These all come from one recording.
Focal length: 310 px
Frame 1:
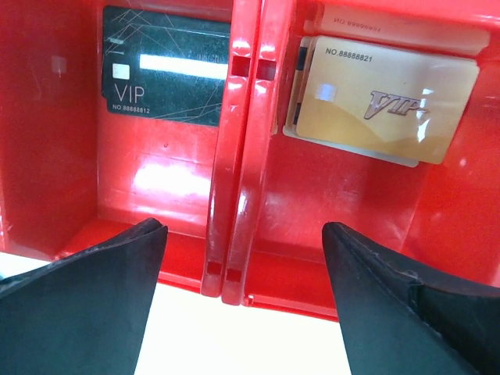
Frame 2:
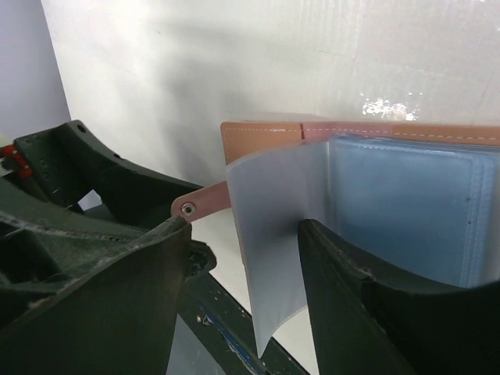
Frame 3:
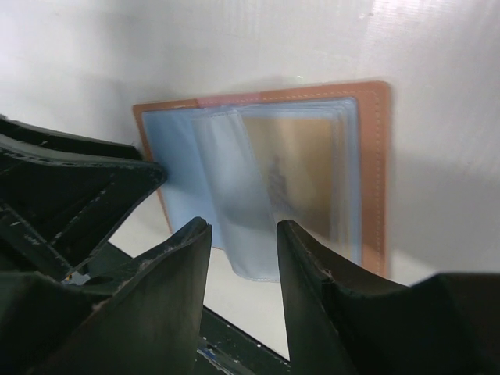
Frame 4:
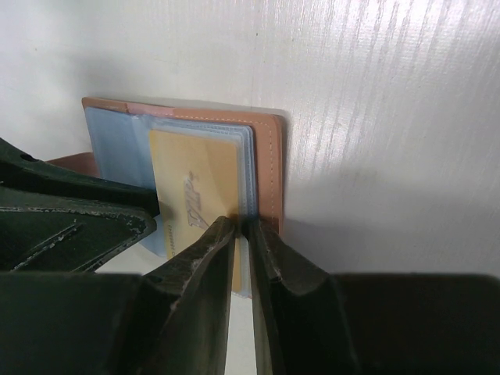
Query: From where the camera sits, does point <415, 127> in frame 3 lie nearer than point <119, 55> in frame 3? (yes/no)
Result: yes
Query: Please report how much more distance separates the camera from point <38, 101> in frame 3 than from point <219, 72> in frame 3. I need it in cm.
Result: Something like 11.7cm.
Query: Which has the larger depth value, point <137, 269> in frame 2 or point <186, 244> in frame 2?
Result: Point <186, 244> in frame 2 is the more distant one.
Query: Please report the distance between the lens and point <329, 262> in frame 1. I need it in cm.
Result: Depth: 13.2cm.
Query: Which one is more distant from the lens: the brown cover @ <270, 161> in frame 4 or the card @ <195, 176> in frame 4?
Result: The card is the farther one.
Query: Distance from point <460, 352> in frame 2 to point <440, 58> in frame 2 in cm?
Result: Approximately 9.5cm.
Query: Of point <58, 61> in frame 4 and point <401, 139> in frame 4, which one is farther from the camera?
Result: Point <58, 61> in frame 4, by depth.
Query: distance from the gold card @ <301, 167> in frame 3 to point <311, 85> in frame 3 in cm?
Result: Around 3.8cm, point to point.
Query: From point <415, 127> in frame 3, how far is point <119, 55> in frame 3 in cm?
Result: That's roughly 17.7cm.
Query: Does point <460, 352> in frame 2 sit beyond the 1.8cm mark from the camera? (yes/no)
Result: yes
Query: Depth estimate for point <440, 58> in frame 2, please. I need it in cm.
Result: Roughly 10.2cm from the viewpoint.
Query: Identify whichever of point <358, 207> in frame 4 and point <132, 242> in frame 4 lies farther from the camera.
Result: Point <132, 242> in frame 4 is further away.
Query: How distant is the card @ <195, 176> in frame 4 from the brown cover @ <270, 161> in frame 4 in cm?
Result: About 4.2cm.
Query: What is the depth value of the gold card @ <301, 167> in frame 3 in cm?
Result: Approximately 14.9cm.
